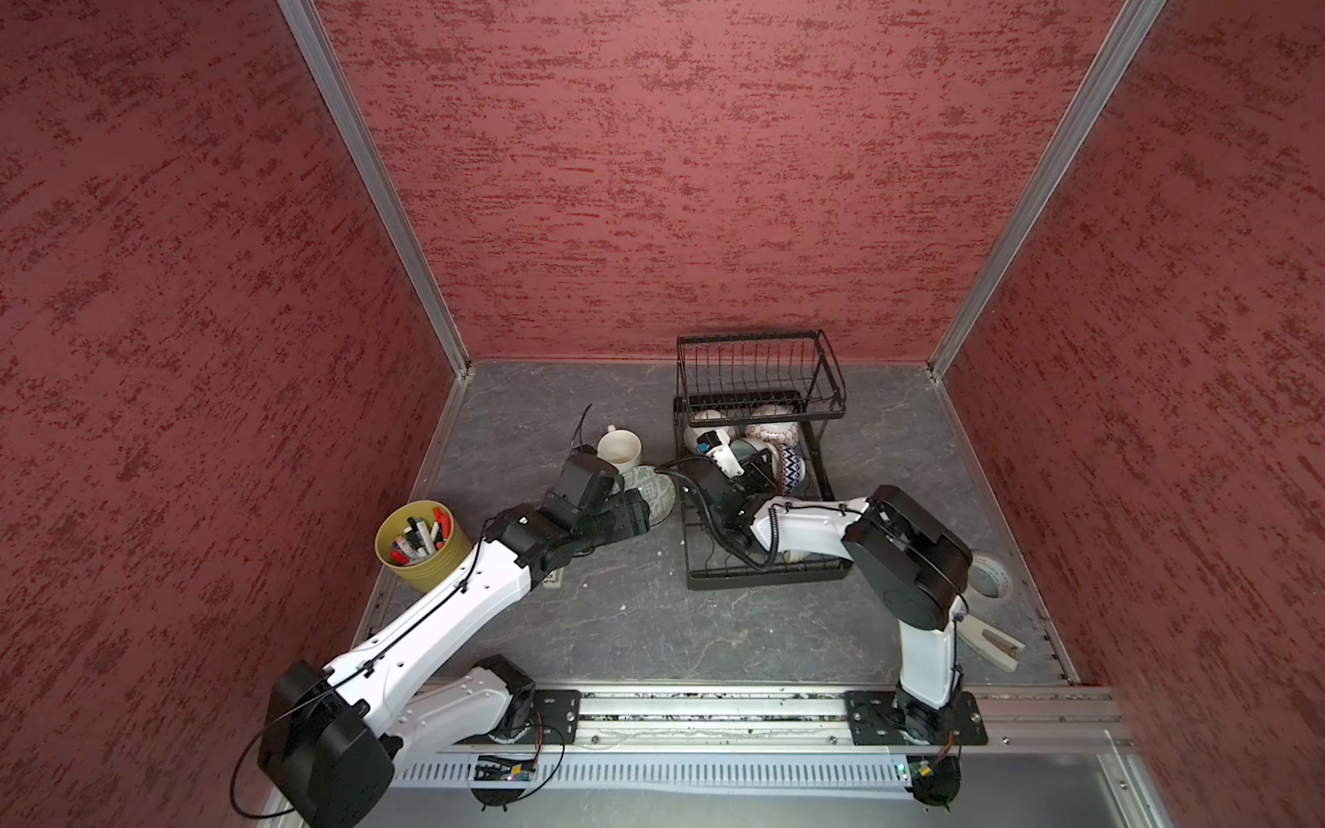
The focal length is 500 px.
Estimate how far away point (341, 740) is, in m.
0.377
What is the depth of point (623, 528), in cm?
70.6
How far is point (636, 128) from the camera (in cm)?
84.2
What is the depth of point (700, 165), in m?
0.887
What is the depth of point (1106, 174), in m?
0.800
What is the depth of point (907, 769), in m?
0.719
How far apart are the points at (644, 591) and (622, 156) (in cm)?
76.4
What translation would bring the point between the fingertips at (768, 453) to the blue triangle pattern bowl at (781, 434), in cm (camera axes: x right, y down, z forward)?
4.5, -3.1, 10.0
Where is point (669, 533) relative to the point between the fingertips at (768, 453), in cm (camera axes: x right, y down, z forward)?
-18.3, 15.5, 2.8
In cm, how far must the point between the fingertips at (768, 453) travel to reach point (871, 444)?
30.7
